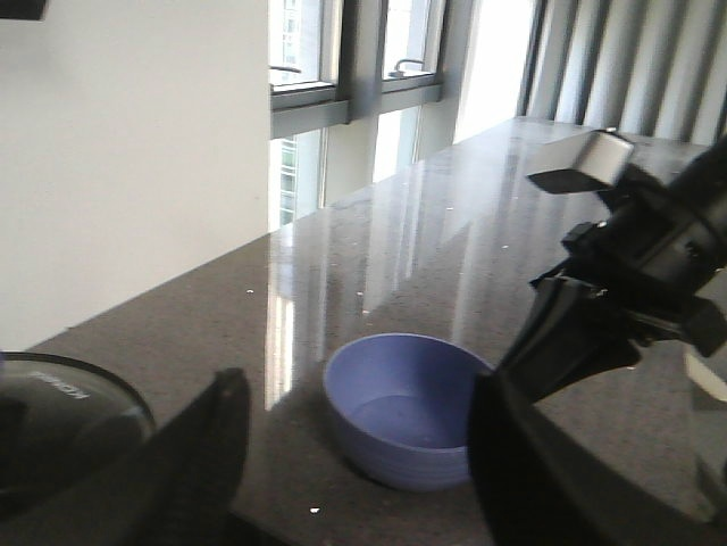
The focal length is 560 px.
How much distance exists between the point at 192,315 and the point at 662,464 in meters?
0.48

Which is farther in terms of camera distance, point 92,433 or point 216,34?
point 216,34

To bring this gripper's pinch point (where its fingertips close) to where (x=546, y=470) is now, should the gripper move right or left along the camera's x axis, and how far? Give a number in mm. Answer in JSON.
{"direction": "right", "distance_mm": 26}

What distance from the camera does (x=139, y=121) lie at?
0.59 m

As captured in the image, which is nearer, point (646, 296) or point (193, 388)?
point (646, 296)

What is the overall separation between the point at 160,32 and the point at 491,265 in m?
0.53

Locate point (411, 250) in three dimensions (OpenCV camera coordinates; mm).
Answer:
(73, 1, 852)

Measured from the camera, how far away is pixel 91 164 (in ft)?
1.81

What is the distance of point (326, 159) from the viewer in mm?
1767

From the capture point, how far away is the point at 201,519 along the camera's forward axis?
0.08m

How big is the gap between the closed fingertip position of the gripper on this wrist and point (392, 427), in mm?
375

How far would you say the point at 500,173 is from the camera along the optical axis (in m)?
1.34

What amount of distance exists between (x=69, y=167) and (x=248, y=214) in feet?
0.95

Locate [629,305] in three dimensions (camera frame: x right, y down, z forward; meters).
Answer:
(0.145, 0.030, 0.308)

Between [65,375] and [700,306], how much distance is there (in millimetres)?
318

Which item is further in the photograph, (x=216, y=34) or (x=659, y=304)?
(x=216, y=34)

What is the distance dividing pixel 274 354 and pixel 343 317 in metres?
0.11

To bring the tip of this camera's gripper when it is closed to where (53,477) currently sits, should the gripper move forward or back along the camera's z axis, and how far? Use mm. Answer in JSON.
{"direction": "forward", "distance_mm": 100}

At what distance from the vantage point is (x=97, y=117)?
0.54 metres

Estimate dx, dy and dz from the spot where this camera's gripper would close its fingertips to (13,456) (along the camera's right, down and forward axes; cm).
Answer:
(-13.7, 4.7, 10.4)

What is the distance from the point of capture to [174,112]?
2.061ft

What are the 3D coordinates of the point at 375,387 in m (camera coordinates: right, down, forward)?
(0.010, 0.122, 0.499)

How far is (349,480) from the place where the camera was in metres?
0.43

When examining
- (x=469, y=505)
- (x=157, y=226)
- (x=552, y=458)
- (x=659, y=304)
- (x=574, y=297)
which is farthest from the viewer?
(x=157, y=226)

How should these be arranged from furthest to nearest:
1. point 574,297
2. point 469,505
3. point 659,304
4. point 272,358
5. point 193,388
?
point 272,358
point 193,388
point 469,505
point 574,297
point 659,304

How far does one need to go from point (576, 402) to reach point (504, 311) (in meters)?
0.18

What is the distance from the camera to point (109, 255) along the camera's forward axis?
1.968ft
